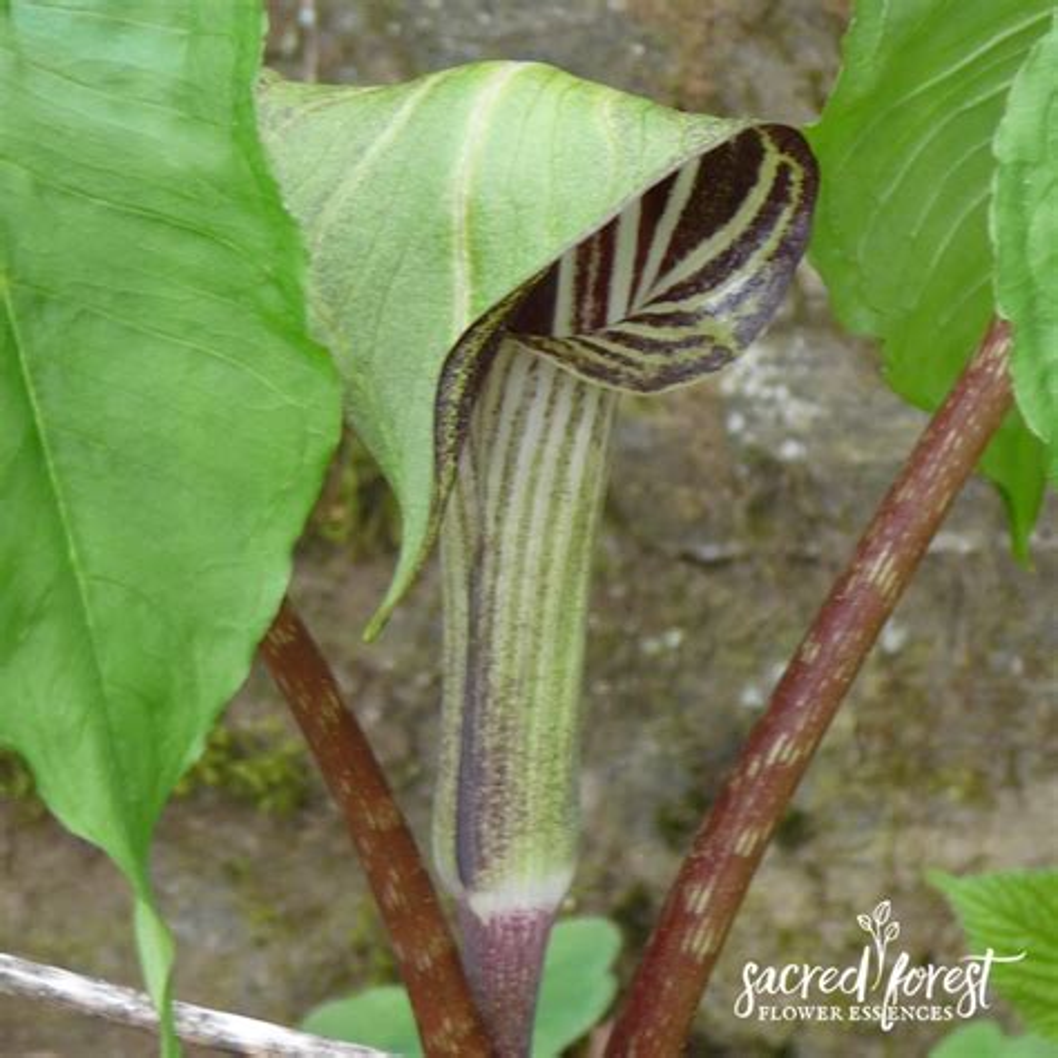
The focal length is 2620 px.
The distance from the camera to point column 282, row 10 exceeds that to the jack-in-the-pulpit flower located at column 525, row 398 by 12 cm.
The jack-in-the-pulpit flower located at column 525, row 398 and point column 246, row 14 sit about 6 cm from each other.
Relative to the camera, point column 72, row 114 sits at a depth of 19 cm.
